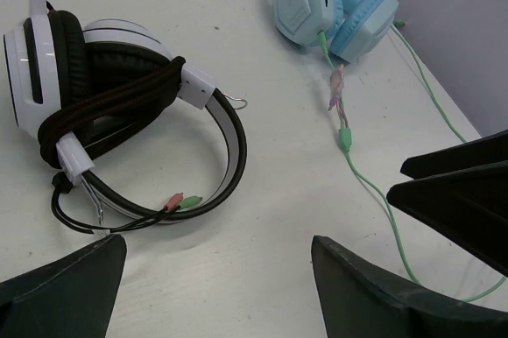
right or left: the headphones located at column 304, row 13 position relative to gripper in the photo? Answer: Right.
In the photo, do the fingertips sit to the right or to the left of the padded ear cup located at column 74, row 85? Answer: Right.
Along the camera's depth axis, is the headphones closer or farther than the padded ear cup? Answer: Farther.
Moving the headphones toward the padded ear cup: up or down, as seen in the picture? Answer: Down.
